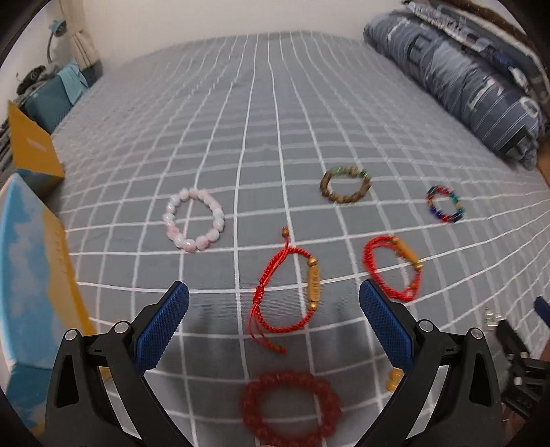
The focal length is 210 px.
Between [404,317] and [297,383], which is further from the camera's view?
[297,383]

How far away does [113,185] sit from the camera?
23.2 centimetres

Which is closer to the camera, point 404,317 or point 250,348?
point 404,317

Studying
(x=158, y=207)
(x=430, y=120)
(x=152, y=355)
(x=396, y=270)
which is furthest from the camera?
(x=430, y=120)

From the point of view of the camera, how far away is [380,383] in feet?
0.38

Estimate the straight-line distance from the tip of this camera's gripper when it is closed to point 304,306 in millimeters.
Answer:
44

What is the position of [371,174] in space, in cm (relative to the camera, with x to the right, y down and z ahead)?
(12.1, -6.4, 23.6)

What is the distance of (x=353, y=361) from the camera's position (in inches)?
5.11

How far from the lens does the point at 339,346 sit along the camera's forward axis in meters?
0.14

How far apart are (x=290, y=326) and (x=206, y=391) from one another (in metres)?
0.09

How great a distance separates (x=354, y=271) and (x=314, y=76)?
1.788 ft

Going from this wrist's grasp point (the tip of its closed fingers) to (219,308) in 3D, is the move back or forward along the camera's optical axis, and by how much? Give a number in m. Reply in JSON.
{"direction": "forward", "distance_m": 0.024}

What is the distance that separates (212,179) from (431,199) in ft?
0.89

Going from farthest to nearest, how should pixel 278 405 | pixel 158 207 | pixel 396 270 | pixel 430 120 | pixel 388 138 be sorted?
pixel 430 120 → pixel 388 138 → pixel 158 207 → pixel 396 270 → pixel 278 405

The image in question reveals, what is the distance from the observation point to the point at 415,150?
0.905ft

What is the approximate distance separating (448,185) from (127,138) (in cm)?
55.6

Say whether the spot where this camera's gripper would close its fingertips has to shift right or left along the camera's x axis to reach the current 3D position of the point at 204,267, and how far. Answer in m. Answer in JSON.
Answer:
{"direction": "left", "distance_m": 0.059}

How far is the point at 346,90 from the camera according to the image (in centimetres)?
41.9

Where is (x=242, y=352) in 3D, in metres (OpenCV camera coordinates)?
(-0.023, 0.095, 0.137)

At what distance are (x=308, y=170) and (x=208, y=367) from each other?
0.22 m

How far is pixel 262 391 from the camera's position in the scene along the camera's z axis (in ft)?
0.39

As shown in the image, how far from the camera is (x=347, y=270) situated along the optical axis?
170 mm

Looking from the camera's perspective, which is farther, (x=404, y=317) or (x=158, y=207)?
(x=158, y=207)

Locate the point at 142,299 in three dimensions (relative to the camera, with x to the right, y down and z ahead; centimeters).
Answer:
(-11.7, 6.5, 15.4)

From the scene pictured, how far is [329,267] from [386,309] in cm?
9.3

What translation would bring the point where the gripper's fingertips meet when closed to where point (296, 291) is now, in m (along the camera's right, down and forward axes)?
(0.018, 0.017, 0.031)

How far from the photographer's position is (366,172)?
237 mm
